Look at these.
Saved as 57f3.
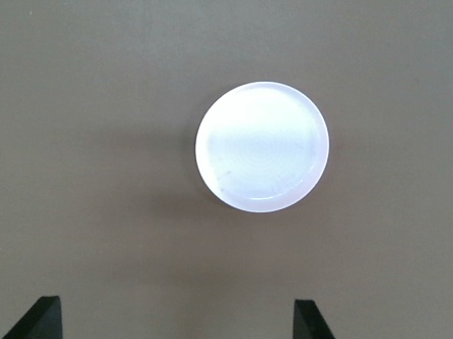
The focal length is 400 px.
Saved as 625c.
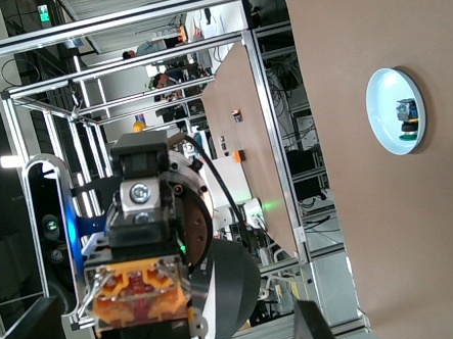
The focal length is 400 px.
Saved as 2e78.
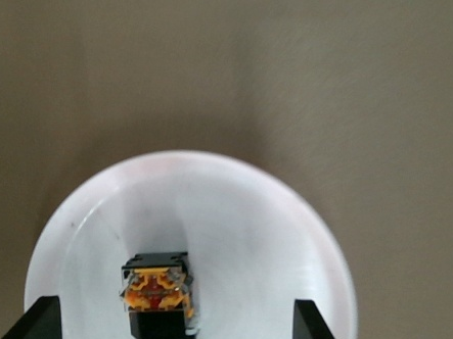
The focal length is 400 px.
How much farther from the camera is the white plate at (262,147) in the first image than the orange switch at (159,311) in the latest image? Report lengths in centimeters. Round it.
35
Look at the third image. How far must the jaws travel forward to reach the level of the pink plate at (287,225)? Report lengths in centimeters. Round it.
6
